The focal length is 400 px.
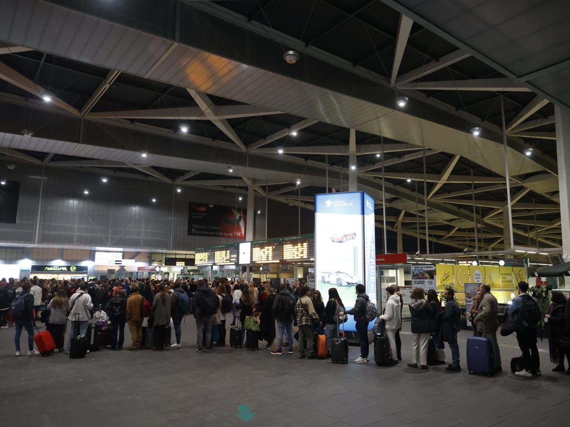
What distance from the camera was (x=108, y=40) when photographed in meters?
8.21

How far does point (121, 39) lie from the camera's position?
8155 millimetres

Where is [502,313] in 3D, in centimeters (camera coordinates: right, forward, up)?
(605, 1101, -278)

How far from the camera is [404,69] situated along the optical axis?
11.3 meters

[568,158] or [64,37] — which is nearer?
[64,37]

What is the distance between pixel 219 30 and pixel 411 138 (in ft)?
24.9

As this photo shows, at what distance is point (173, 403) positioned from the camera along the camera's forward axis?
5324mm

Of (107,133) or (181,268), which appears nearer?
(107,133)

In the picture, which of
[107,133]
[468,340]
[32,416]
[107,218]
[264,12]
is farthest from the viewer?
[107,218]

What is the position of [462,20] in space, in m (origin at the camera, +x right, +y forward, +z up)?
(1.85, 4.13, 2.01)

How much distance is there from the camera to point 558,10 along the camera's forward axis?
12.9 ft

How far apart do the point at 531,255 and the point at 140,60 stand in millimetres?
17199

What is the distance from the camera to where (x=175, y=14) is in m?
8.30

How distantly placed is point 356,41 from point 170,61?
459cm

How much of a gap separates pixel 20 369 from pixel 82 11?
6560 mm

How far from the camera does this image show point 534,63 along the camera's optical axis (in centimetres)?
474

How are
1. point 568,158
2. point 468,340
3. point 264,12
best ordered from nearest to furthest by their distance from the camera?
point 468,340
point 264,12
point 568,158

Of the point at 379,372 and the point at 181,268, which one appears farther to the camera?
the point at 181,268

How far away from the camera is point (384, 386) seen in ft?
20.0

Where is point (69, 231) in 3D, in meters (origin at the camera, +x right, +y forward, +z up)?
(-13.26, 25.04, -1.14)

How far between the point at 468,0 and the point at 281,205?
28.7 meters

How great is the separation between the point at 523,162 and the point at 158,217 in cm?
2223

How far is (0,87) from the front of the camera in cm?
1418
